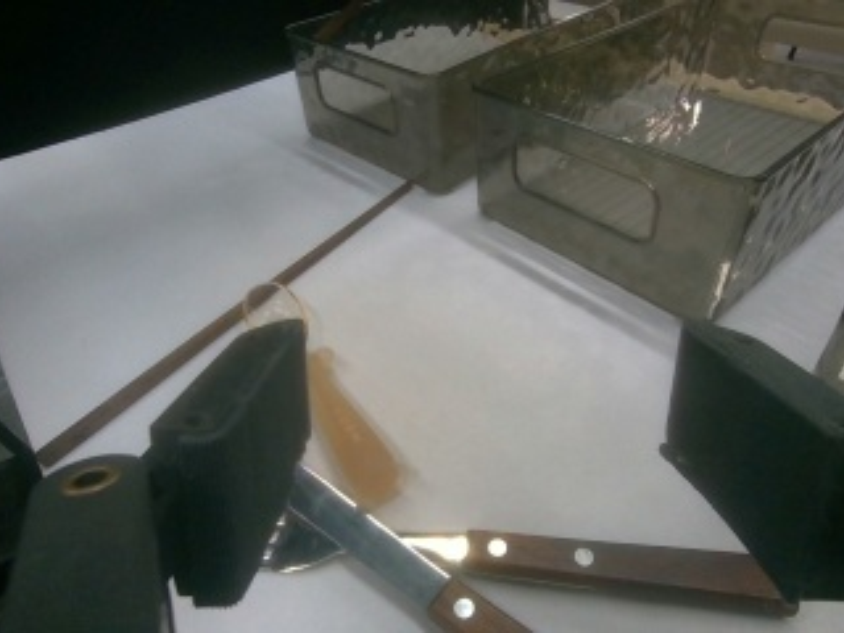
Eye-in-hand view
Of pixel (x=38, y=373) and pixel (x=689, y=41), pixel (x=38, y=373) is lower.
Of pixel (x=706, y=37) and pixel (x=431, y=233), pixel (x=431, y=233) is lower.
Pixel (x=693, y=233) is 2 inches above the tabletop.
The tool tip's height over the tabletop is 4 inches.
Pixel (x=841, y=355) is 1 inch above the tabletop.
